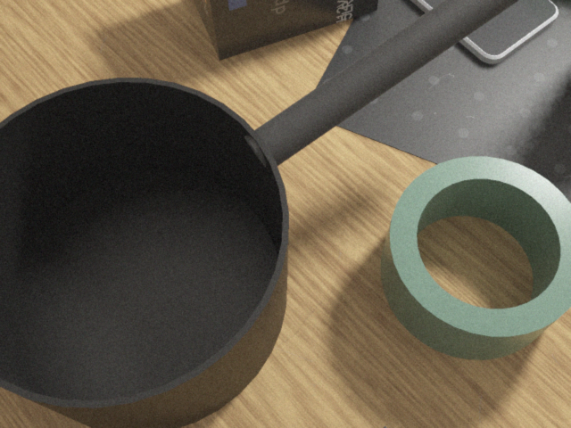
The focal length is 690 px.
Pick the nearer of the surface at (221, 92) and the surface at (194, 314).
surface at (194, 314)

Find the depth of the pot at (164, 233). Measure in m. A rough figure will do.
0.42

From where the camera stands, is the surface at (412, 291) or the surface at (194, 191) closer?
surface at (412, 291)

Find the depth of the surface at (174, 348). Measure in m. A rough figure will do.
0.39

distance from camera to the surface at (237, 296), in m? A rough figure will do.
0.40

